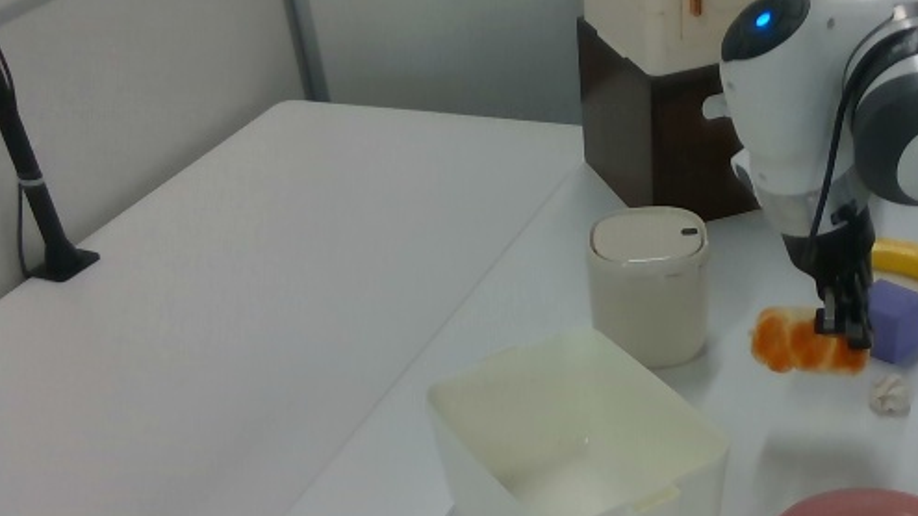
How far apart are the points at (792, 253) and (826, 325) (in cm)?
6.9
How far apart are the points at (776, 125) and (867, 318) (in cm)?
28.1
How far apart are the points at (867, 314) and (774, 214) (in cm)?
18.2
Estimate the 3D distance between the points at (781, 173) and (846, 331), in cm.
17.3
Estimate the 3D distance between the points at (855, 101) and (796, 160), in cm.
7.3
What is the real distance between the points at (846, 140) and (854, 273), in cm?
14.6
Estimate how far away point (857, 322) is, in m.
1.022
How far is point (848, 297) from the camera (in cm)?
98.8
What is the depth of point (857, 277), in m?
0.980
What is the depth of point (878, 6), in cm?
81.4
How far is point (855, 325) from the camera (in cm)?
100.4
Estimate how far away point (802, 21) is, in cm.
79.5
